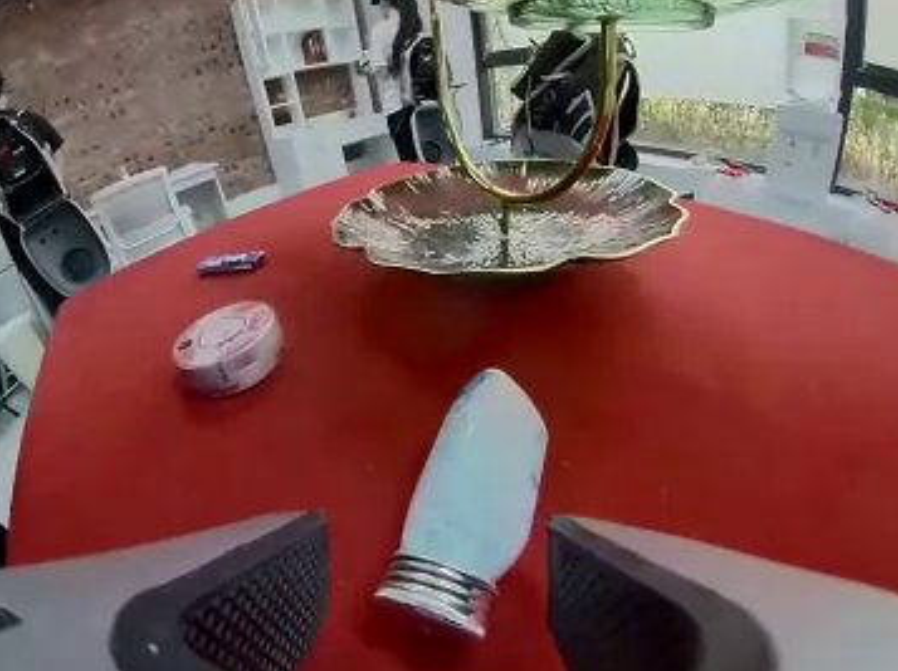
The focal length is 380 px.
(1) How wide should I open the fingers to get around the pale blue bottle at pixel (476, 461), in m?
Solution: 0.038 m
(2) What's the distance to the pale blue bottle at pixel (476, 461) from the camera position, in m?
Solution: 0.113 m
